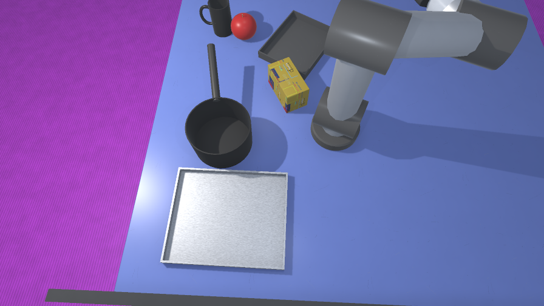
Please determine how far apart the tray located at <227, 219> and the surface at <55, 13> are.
approximately 82.8 inches
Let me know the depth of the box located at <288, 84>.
approximately 34.5 inches
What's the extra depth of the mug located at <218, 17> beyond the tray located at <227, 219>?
approximately 7.4 inches
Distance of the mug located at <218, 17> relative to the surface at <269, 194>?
approximately 22.8 inches
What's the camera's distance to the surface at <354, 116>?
approximately 30.0 inches
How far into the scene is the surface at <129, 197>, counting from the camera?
approximately 59.7 inches
